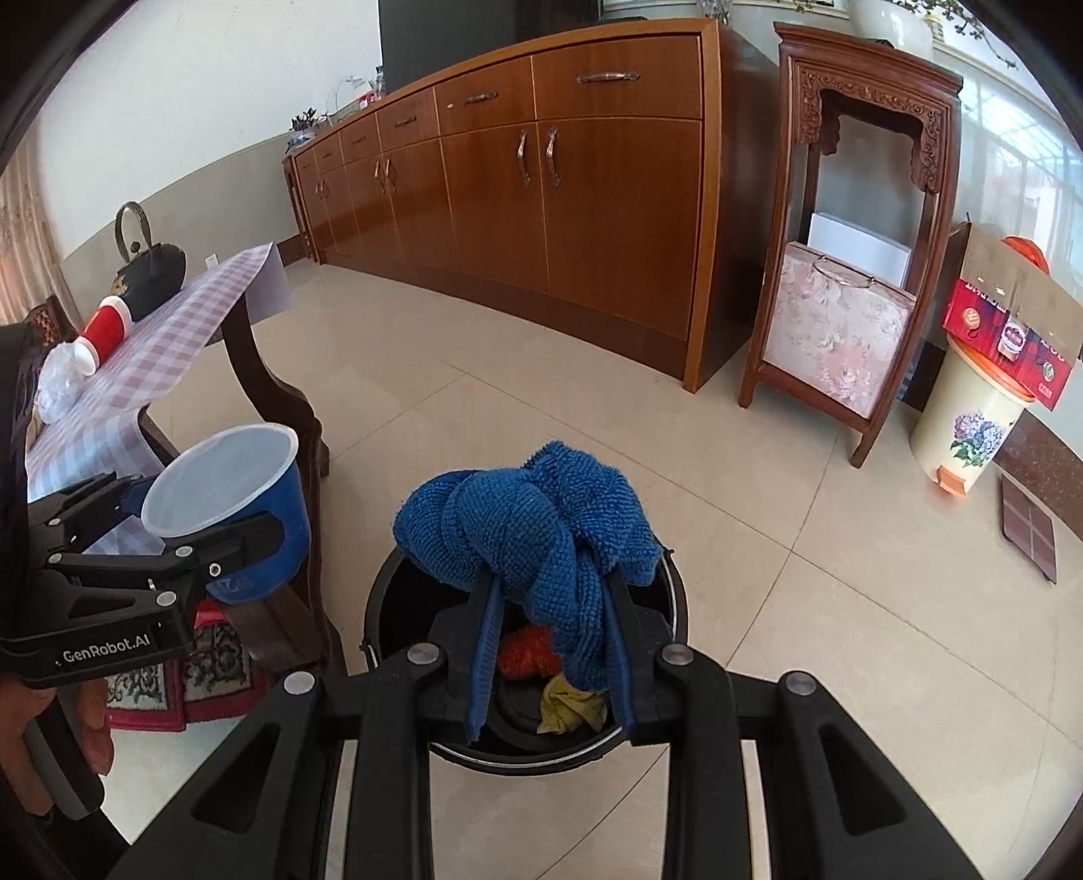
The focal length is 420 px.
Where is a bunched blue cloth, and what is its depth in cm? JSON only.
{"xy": [522, 515], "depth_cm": 10.5}
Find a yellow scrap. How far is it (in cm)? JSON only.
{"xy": [569, 705], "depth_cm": 40.5}
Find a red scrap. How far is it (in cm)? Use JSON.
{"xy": [525, 650], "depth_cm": 45.5}
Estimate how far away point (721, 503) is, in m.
0.640
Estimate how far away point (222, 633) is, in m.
0.408
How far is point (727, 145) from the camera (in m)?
0.495
